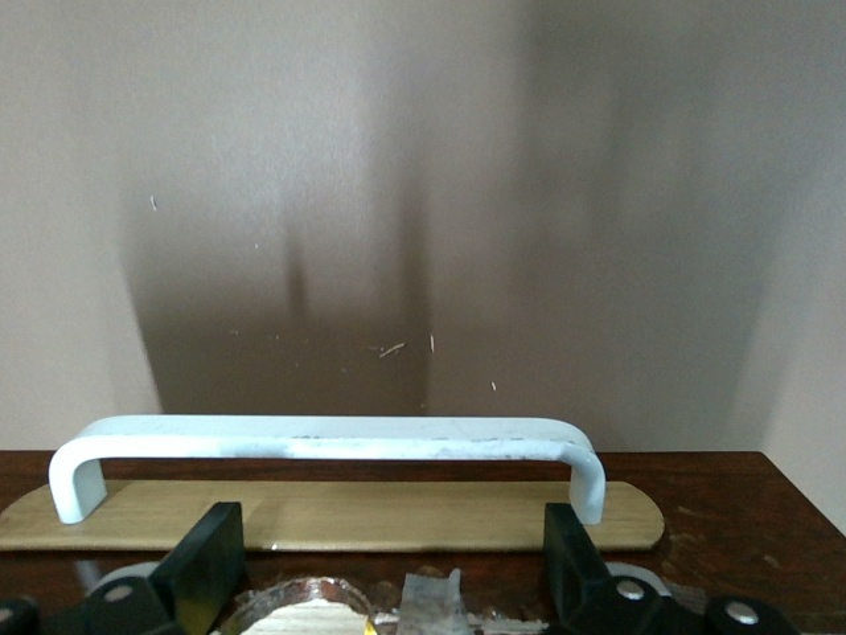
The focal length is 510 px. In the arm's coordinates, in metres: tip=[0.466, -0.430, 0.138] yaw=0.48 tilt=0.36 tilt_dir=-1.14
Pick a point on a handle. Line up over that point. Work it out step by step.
Handle: pixel (332, 439)
Where the gripper would land: (412, 322)
Offset right in the picture: about -0.017 m
Offset up in the picture: about 0.029 m, ignoring height (the point only appears below the landing spot because of the viewpoint)
Picture right, in the arm's axes = (cos(yaw), sin(yaw)) = (cos(0.48), sin(0.48)) = (0.887, 0.462)
Picture up, in the arm's axes = (-sin(yaw), cos(yaw)) = (-0.462, 0.887)
Move = offset right * picture right + offset up * picture up = -0.017 * (0.887, 0.462) + 0.029 * (-0.462, 0.887) = (-0.028, 0.018) m
Target = tip + move = (0.466, -0.430) + (-0.028, 0.018) = (0.438, -0.412) m
Distance to move = sqrt((-0.028)^2 + 0.018^2) = 0.033 m
Already lined up (within 0.02 m)? 0.033 >= 0.02, so no
